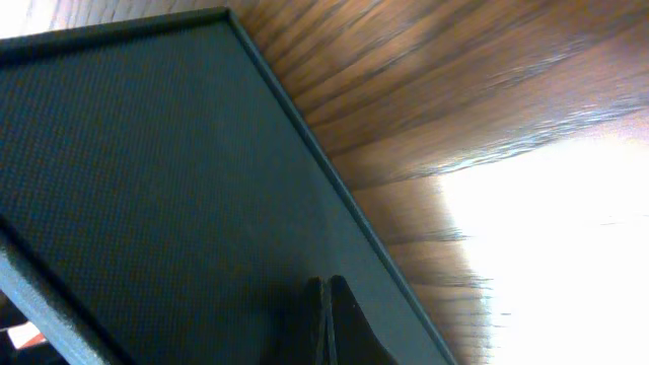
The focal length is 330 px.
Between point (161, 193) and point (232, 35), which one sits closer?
point (161, 193)

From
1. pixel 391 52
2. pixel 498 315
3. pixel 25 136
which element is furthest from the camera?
pixel 498 315

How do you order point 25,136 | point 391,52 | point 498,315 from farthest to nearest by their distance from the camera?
point 498,315
point 391,52
point 25,136

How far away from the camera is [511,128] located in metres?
0.082

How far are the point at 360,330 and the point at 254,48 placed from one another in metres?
0.091

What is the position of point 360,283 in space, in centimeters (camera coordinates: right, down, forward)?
(1.3, 3.5, 11.3)

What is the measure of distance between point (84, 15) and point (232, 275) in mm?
152

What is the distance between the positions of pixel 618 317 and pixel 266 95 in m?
0.123

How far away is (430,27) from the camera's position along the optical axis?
0.081 metres

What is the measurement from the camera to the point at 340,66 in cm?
9.8

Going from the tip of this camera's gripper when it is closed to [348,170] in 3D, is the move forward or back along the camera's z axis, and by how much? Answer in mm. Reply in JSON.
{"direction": "forward", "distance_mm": 22}

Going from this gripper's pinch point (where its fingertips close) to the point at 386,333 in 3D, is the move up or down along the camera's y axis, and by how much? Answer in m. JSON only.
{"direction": "down", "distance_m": 0.018}

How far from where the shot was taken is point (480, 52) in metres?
0.078

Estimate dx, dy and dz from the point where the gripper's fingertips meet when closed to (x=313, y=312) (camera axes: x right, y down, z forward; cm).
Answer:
(-0.1, -0.7, -2.4)

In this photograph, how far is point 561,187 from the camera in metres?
0.083

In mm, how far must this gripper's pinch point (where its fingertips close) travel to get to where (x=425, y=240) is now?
44

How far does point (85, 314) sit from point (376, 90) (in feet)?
0.285

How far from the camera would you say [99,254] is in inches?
2.59

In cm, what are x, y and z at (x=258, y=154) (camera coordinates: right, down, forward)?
(-1.9, -0.8, 10.1)

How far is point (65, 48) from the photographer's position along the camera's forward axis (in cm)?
7.3

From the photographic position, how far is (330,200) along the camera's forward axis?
0.115 m

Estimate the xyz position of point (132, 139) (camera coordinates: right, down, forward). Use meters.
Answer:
(-0.045, -0.010, 0.077)

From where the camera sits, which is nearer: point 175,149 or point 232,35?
point 175,149

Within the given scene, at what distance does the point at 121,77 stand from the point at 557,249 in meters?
0.124

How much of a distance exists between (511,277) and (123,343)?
10.7cm

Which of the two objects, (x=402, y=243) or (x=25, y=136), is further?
(x=402, y=243)

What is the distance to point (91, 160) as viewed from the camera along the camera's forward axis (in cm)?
7.0
